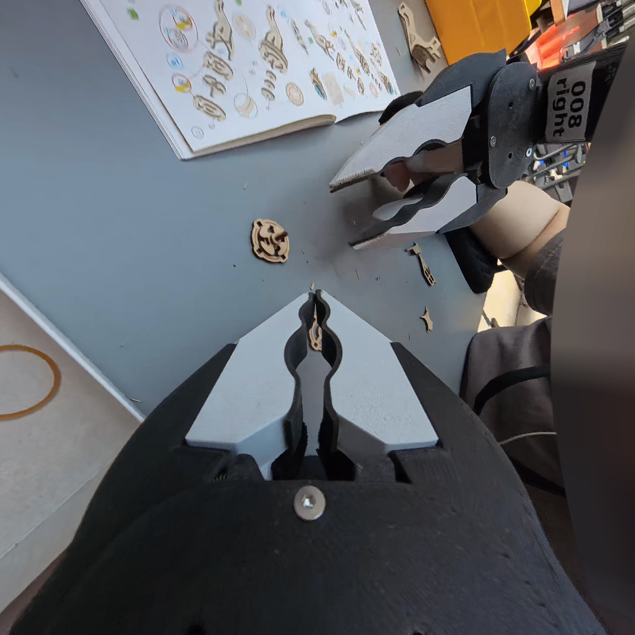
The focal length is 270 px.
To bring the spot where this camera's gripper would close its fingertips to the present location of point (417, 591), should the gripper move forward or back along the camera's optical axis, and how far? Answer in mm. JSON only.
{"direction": "back", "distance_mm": 113}

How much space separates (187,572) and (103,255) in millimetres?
135

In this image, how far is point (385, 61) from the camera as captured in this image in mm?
306

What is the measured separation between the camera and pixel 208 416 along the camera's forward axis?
71 millimetres

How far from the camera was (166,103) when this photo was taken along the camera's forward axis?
146 millimetres

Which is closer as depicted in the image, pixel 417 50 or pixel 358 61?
pixel 358 61

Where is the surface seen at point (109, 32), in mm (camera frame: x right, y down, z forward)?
(-104, -142, 133)

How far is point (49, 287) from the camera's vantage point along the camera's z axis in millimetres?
112

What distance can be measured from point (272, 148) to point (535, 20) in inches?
71.11

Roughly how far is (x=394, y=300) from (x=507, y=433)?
19.6 cm

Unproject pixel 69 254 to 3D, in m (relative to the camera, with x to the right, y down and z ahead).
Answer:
(-0.109, -0.028, 0.117)

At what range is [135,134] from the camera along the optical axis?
0.453ft

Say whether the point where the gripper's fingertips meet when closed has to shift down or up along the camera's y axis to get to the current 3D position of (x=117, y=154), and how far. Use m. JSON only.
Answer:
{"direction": "up", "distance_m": 0.066}

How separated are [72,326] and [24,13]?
13.7 cm

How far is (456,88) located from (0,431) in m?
0.273

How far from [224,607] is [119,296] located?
13.1 cm

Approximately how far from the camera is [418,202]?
186mm

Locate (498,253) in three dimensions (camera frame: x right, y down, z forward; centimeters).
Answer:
(27.7, -9.8, 40.8)

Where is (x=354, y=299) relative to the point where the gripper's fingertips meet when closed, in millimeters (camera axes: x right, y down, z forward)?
(33, -1, 82)

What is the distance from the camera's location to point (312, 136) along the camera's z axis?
0.220 meters

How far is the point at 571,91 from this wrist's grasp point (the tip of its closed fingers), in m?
0.200

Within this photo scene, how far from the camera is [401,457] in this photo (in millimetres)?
61

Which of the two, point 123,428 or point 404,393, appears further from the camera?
point 123,428

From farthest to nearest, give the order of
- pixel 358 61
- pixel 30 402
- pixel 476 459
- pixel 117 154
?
pixel 358 61 > pixel 117 154 > pixel 30 402 > pixel 476 459

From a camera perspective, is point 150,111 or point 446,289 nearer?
point 150,111

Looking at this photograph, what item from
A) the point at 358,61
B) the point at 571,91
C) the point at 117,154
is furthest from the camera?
the point at 358,61

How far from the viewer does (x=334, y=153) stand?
0.236 meters
